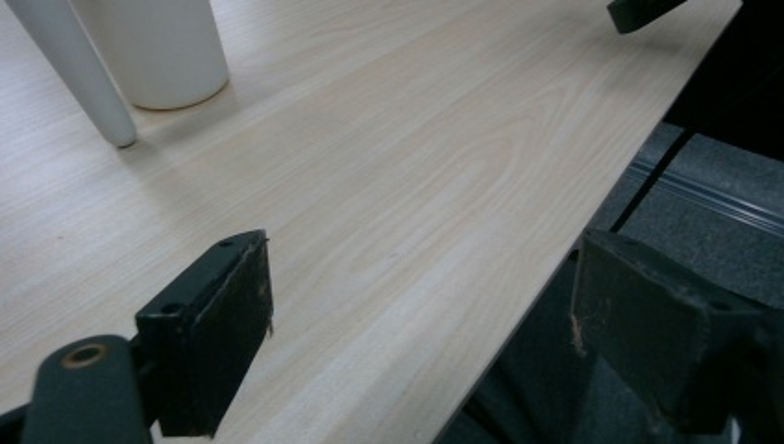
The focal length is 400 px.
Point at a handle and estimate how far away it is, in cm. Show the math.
Location: (97, 102)
Endpoints: (61, 78), (95, 53)
Size in the image = √((95 - 61)² + (78 - 53)²) = 42 px
Physical size ≈ 2.0 cm
Distance from the camera = focal length · physical size / size in the image = 400 · 2.0 / 42 = 19.0 cm
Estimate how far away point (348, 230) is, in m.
0.190
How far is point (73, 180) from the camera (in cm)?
21.3
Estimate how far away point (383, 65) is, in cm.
30.3
